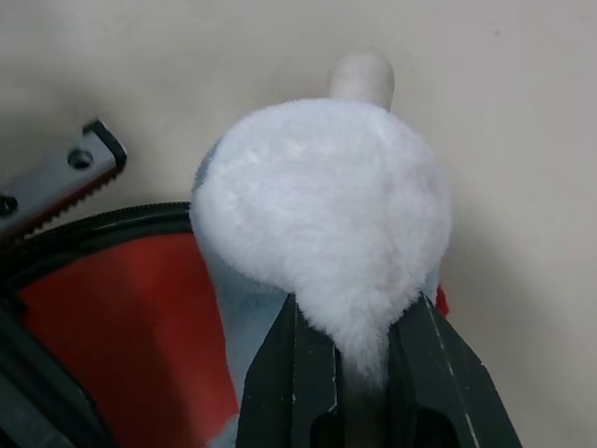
How far back from the lens is the fluffy white pom-pom located at column 323, row 225?
(a) 3 in
(b) 5 in
Answer: a
Range to the spot at pixel column 426, row 303?
(a) 11 in
(b) 1 in
(c) 6 in
(d) 3 in
Answer: d
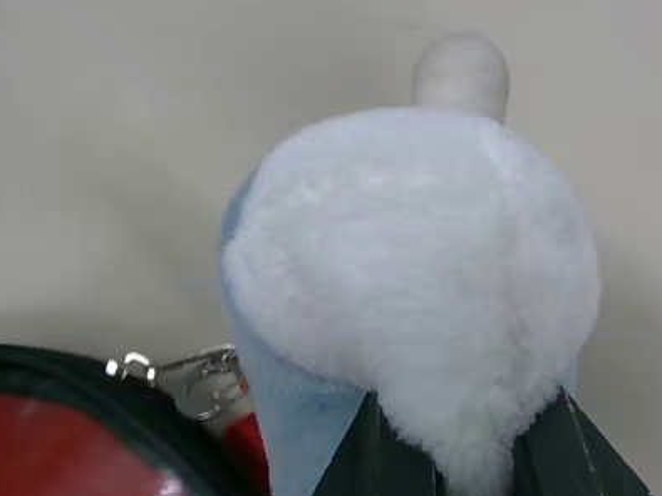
How far back from the lens is the fluffy white-and-blue charm located at column 406, row 253?
(a) 1 in
(b) 3 in
Answer: b
Range to the spot at pixel column 414, row 200?
(a) 3 in
(b) 2 in
(c) 1 in
(d) 5 in
Answer: a
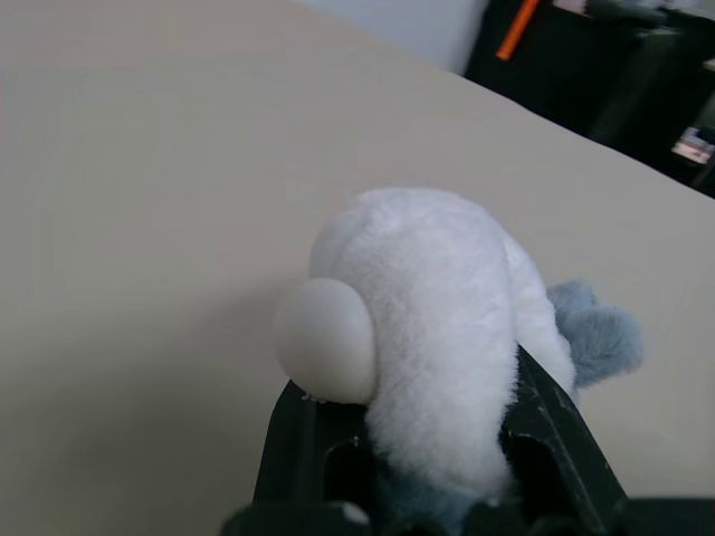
How far back from the lens is the spot at pixel column 436, row 480?
(a) 3 in
(b) 5 in
(c) 2 in
Answer: c
Range to the spot at pixel column 495, row 42?
(a) 35 in
(b) 52 in
Answer: a
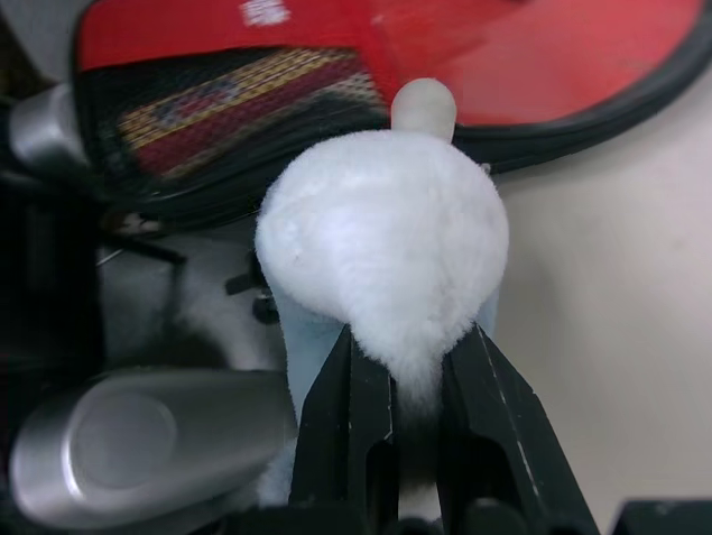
How far back from the lens is the white fluffy ball located at column 384, row 239?
(a) 3 in
(b) 2 in
(c) 5 in
(d) 1 in
Answer: a
Range to the spot at pixel column 194, row 185?
(a) 15 in
(b) 7 in
Answer: b
